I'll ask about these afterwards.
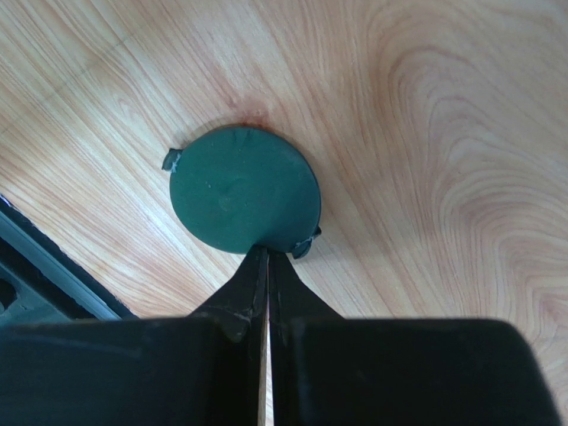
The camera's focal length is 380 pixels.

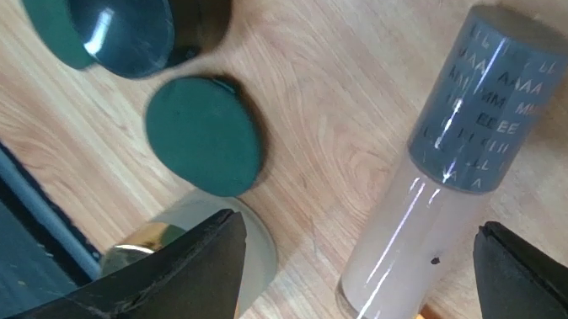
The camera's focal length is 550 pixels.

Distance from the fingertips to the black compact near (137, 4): 10 cm.
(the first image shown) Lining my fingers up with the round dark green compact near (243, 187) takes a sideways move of 1 cm left.
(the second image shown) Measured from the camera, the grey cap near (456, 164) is 15 cm away.
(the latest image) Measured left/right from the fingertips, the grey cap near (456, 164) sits 3 cm right.
